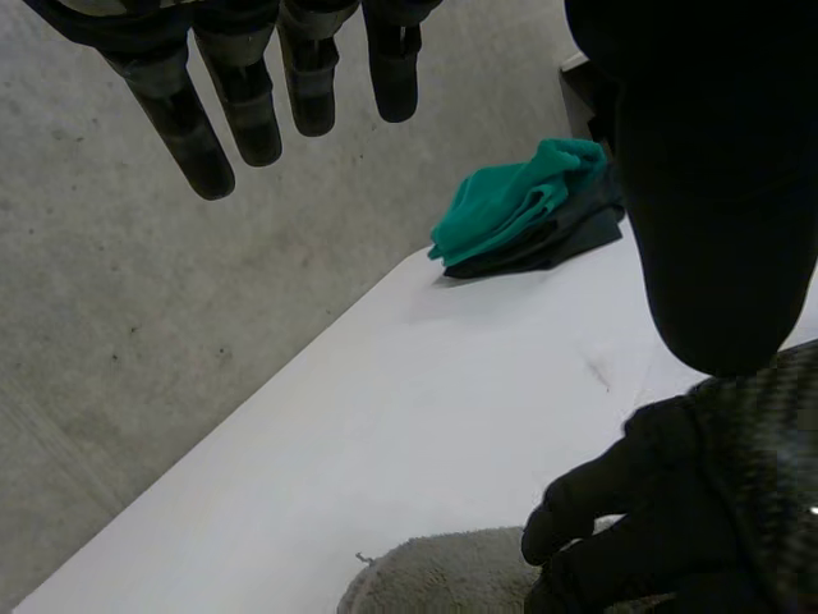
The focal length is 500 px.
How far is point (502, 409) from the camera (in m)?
0.403
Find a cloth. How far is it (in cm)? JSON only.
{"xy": [504, 198], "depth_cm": 58.9}
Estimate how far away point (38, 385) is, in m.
0.547
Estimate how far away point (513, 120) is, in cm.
134.3
